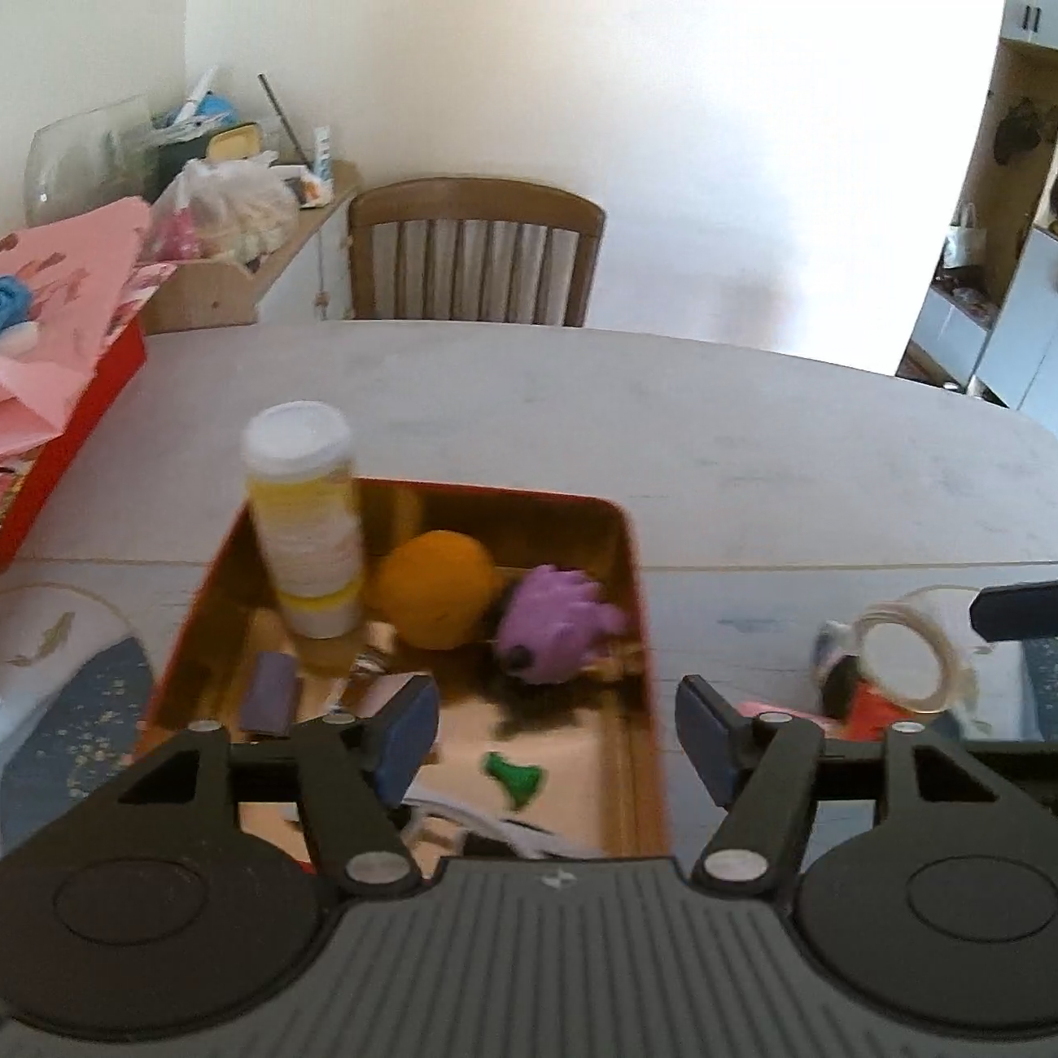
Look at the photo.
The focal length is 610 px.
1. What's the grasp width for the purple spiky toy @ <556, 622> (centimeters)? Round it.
5 centimeters.
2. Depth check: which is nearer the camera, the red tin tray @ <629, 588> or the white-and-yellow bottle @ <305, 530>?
The white-and-yellow bottle.
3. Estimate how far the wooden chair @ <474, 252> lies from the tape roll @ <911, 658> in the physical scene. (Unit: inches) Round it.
39 inches.
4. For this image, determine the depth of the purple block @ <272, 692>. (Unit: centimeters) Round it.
23 centimeters.
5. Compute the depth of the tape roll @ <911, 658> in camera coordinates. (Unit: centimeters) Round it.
29 centimeters.
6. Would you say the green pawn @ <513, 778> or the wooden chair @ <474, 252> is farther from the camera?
The wooden chair.
